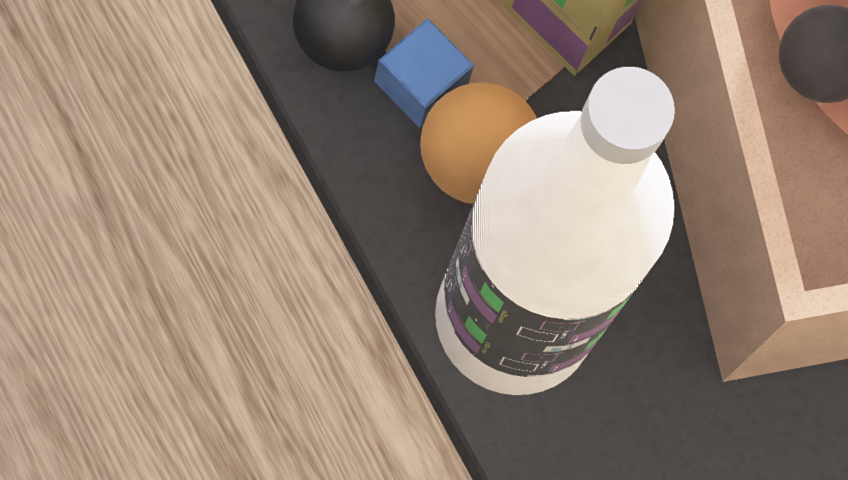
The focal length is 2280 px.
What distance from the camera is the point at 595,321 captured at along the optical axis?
93.6cm

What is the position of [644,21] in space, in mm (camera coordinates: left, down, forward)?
(-106, -105, 1101)

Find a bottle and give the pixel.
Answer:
[559, 237]

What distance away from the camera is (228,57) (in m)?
2.066

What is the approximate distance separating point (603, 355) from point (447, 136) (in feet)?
0.425

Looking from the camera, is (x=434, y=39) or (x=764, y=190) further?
(x=434, y=39)

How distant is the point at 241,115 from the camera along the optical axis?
2053 mm

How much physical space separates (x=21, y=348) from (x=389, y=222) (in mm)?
962

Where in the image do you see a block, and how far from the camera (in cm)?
(422,71), 106.5 cm

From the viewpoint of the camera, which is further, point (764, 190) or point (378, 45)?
point (378, 45)

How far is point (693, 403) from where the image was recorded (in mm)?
1070

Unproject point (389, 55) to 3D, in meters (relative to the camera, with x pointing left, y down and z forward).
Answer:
(0.016, -0.086, 1.066)

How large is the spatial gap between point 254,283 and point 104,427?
0.598 ft

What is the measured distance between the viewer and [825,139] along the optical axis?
1.106m

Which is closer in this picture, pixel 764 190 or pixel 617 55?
pixel 764 190

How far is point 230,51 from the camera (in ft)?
6.785

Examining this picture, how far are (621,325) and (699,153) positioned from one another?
0.303 feet

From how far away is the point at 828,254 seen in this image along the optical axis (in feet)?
3.578

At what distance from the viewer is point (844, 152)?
1.105 metres
